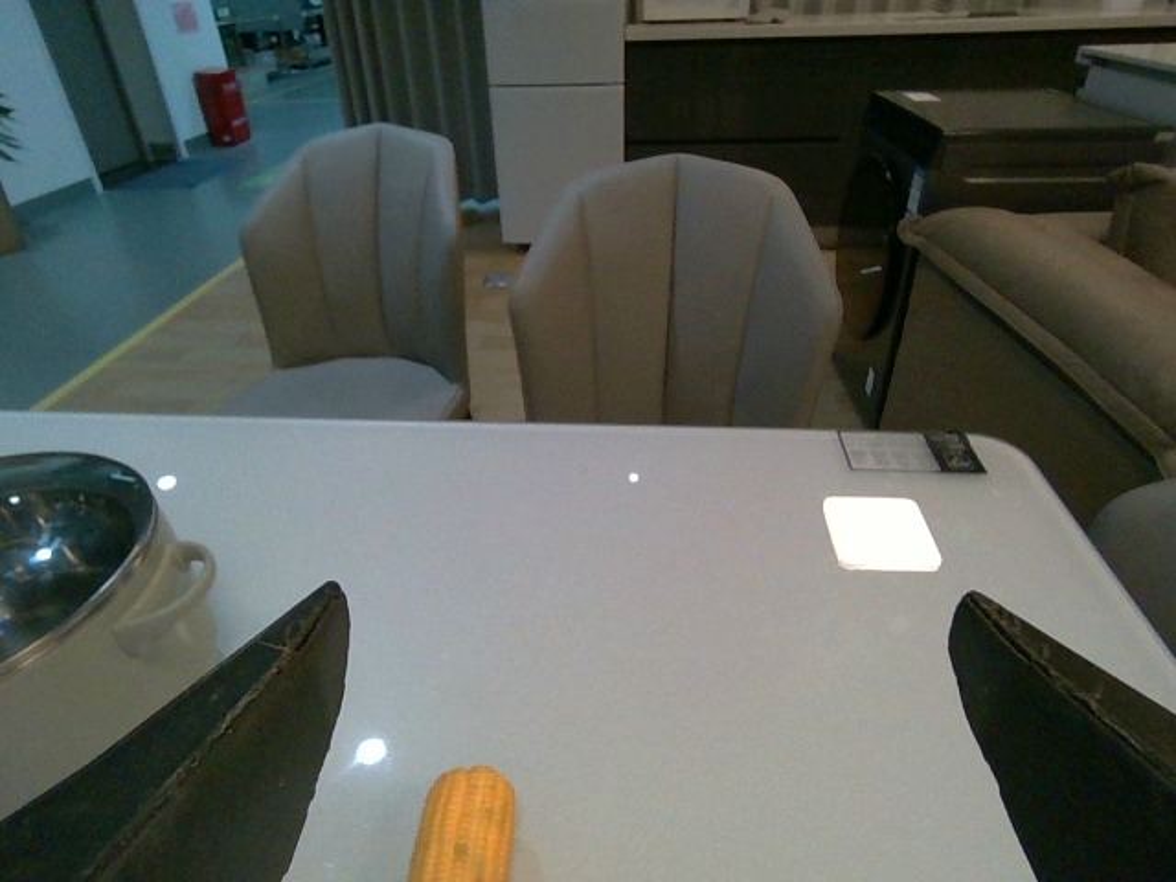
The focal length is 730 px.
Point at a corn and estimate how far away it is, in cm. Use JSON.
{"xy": [467, 818], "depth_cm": 38.3}
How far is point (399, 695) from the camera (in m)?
0.520
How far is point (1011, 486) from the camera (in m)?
0.735
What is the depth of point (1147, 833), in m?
0.069
